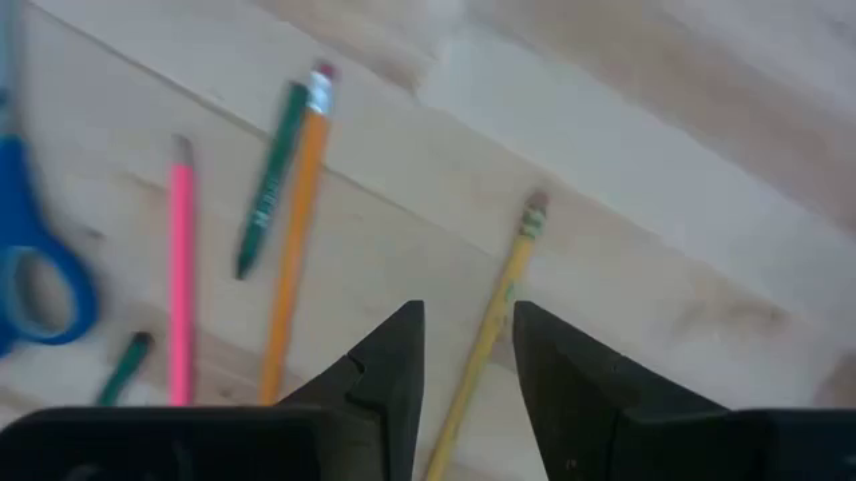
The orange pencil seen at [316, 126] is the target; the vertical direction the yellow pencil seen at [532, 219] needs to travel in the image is up.
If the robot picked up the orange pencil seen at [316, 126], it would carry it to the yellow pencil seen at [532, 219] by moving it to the right in the frame.
